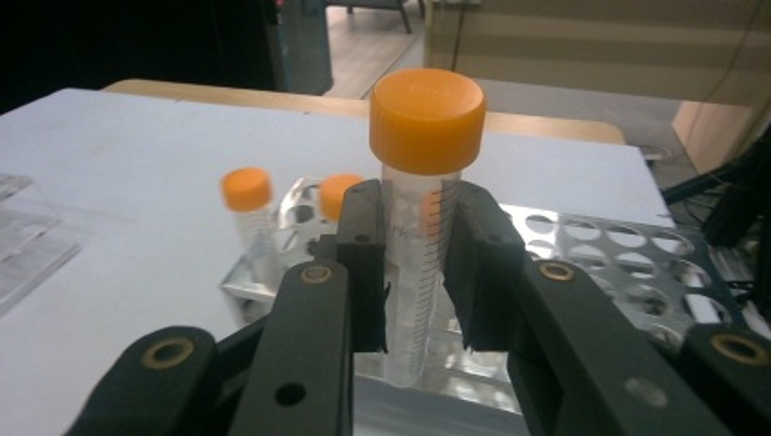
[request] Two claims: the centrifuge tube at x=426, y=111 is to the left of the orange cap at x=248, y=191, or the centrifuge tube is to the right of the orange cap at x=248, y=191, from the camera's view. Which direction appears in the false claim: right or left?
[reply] left
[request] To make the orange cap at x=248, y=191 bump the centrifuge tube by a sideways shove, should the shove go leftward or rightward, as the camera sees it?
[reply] rightward
